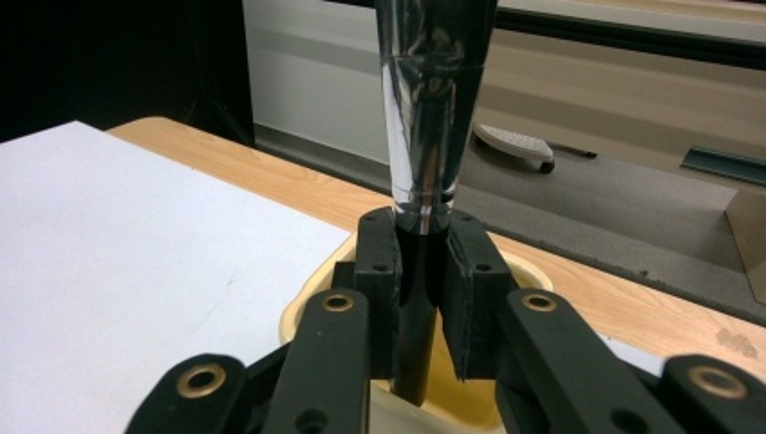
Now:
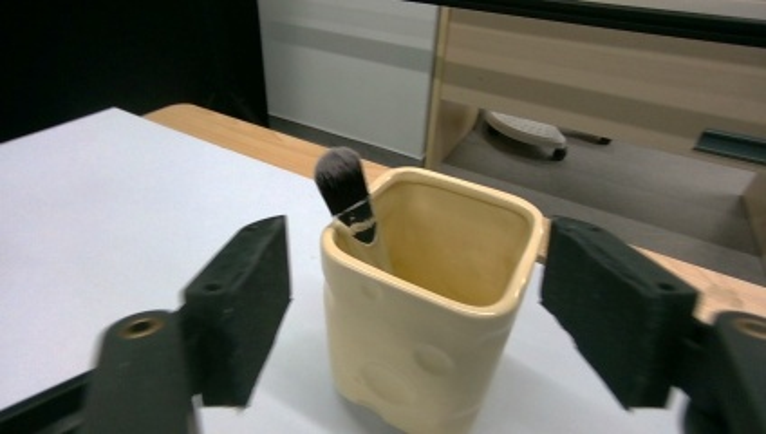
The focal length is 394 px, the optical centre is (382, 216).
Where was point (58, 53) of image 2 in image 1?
[25, 57]
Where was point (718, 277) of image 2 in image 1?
[726, 320]
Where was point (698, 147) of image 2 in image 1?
[687, 164]
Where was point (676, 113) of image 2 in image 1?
[664, 130]
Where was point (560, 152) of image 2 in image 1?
[548, 165]
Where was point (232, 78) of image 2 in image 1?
[215, 86]
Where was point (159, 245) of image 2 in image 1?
[110, 286]
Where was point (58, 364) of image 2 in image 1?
out of view
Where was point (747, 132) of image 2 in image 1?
[733, 151]
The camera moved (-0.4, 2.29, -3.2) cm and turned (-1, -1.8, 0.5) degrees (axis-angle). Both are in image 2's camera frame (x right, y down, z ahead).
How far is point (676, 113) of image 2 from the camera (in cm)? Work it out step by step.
In image 1: (664, 130)
Lens distortion: small
Without the rotation = (664, 130) rotated by (1, 1.8, -0.5) degrees = (684, 118)
Disparity in x = 684 − 676 = 8 px, too small to triangulate
Depth ≈ 107.8 cm
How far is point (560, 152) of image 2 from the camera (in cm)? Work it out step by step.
In image 1: (548, 165)
Lens distortion: small
Without the rotation = (548, 165) rotated by (1, 1.8, -0.5) degrees = (563, 156)
Disparity in y = 156 − 152 = 4 px, too small to triangulate
Depth ≈ 174.4 cm
